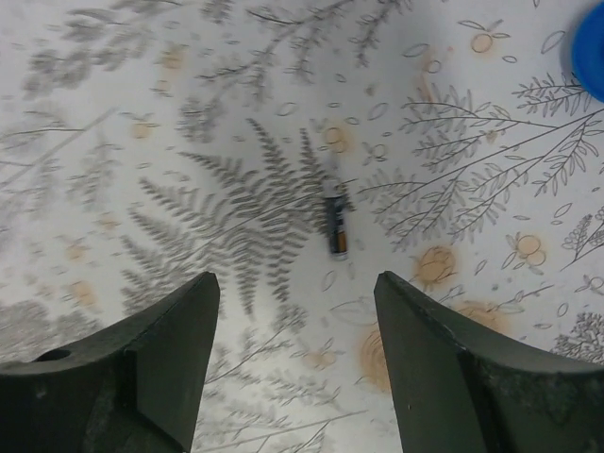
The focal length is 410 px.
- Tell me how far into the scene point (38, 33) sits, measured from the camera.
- ~0.223 m
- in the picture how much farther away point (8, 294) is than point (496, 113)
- ~0.073 m
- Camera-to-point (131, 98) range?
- ~0.221 m
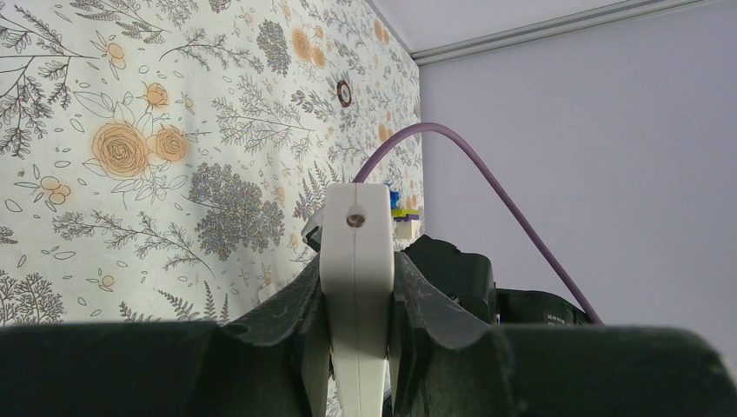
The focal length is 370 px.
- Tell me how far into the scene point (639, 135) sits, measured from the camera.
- ~0.753 m
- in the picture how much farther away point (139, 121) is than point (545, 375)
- ~0.248 m
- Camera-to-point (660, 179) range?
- ~0.732 m
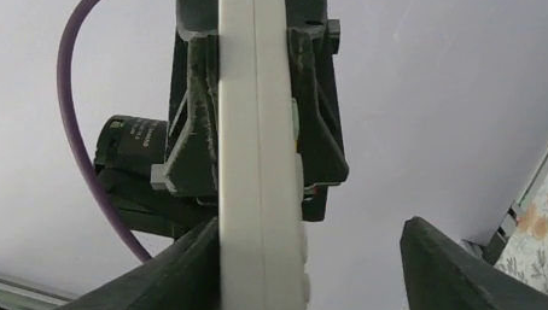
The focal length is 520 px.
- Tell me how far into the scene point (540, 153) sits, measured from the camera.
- ~0.676 m
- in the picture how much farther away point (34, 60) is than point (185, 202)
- ~0.374 m
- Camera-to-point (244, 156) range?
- ~0.132 m
